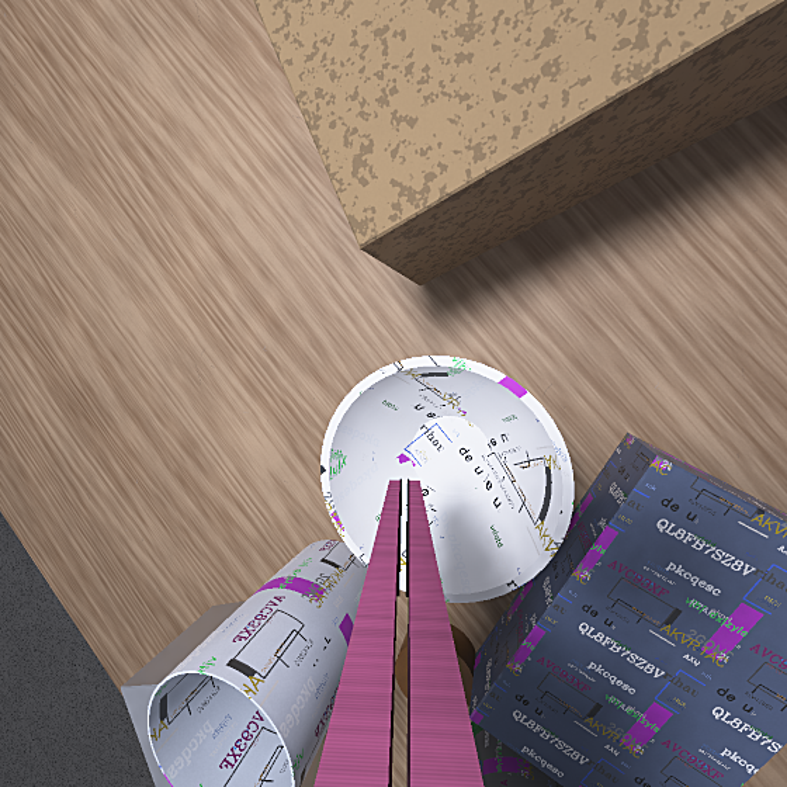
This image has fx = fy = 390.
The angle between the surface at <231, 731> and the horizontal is 90 deg.
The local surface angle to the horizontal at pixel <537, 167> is 90 deg.
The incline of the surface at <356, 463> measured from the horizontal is 57 deg.
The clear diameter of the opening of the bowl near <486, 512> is 10.9 centimeters.
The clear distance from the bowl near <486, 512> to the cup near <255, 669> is 3.1 centimeters.
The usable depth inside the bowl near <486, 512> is 4.6 centimeters.
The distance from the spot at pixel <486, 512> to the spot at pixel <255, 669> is 12.8 centimeters.
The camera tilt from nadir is 18 deg.
